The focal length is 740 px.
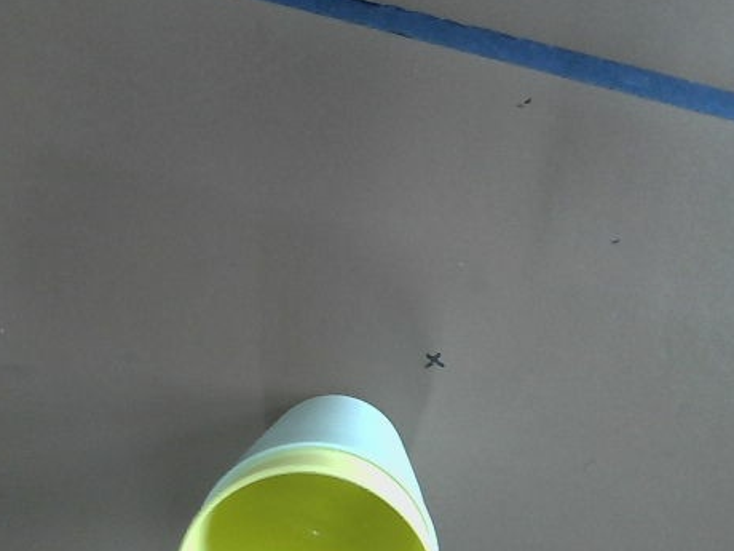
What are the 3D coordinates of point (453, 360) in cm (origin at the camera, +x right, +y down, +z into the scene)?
(3.7, 3.6, 31.7)

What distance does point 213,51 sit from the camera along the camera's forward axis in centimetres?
30.5

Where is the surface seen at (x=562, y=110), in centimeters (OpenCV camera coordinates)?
(8.0, -6.7, 30.4)

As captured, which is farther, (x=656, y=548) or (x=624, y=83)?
(x=656, y=548)

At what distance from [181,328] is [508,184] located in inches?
5.97

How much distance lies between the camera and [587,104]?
0.303 meters

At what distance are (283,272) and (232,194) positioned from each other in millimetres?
39

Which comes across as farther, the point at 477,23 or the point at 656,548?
the point at 656,548

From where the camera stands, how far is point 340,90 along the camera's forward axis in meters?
0.305

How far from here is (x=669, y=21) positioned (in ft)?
0.983

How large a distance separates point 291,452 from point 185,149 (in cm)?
14.5

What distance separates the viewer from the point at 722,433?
317 millimetres

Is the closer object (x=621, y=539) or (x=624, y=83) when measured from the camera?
(x=624, y=83)

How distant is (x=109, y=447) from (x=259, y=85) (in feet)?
0.557

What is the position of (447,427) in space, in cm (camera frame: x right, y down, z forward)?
(3.5, 6.6, 32.0)

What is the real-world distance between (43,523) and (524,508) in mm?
214

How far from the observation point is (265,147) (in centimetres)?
30.8

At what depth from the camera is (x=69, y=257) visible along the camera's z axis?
315mm

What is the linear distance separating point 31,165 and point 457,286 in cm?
18.7

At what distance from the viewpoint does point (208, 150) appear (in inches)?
12.16

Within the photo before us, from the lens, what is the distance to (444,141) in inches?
12.06
